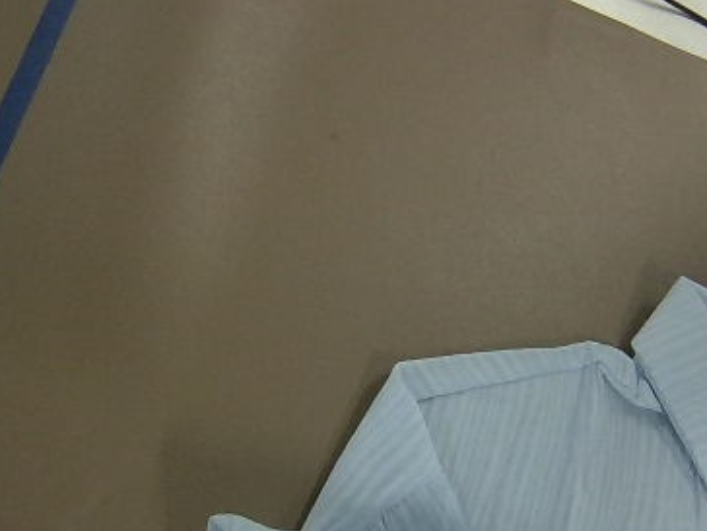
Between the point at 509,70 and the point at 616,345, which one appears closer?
the point at 616,345

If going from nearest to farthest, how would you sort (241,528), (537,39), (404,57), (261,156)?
(241,528) → (261,156) → (404,57) → (537,39)

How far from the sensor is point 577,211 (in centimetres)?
40.0

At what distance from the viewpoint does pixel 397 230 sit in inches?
14.52

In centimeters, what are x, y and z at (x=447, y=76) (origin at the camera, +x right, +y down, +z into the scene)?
(4.0, -8.1, 40.3)

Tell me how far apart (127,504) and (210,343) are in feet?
0.21

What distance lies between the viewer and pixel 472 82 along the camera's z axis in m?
0.41

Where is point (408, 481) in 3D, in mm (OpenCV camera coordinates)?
(21, 80, 332)

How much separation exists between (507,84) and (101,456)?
0.781ft

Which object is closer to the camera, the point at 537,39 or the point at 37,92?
the point at 37,92

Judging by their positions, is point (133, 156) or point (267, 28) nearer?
point (133, 156)

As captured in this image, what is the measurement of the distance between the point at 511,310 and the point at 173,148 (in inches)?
5.89

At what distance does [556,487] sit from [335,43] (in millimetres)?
203

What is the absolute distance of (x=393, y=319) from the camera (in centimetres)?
35.4

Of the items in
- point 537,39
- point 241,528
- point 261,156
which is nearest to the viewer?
point 241,528

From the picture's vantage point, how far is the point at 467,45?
1.352 feet

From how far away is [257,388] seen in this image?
32.8cm

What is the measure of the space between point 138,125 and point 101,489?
0.14 meters

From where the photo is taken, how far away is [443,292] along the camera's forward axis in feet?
1.20

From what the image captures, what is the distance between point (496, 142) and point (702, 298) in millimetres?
110

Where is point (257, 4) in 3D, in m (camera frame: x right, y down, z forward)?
(-0.040, -0.108, 0.386)

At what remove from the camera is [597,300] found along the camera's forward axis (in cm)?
38.7

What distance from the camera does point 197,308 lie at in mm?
331
